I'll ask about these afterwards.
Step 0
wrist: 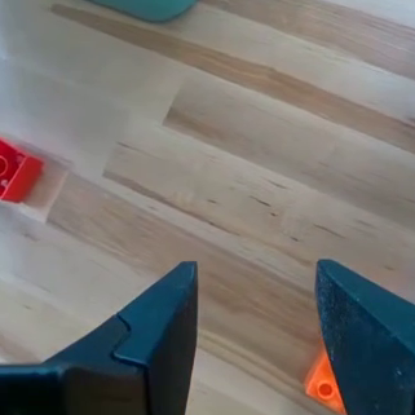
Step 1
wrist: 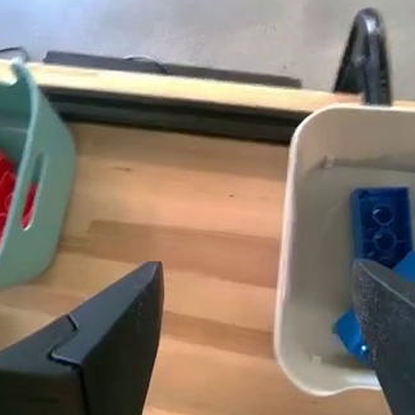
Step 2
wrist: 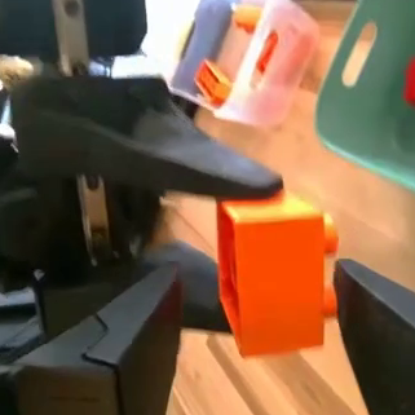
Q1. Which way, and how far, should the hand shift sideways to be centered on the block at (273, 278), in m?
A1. 0.002 meters right

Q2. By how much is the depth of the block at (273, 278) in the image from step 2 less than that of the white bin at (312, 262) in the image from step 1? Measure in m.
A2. 0.174 meters

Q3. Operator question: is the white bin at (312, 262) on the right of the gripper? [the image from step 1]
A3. yes

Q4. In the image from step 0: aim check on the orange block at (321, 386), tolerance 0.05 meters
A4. no

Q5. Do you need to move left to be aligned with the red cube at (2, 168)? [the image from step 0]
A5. yes

